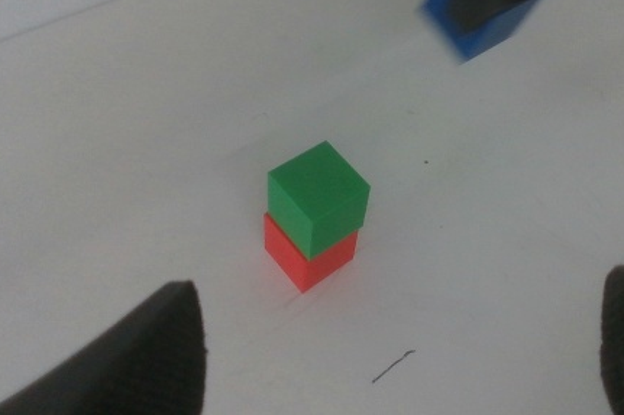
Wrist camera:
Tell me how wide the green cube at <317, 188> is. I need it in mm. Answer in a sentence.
The width across the green cube at <317, 188> works out to 65 millimeters.

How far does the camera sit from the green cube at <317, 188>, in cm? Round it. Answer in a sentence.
Along the camera's viewing axis, the green cube at <317, 188> is 44 centimeters out.

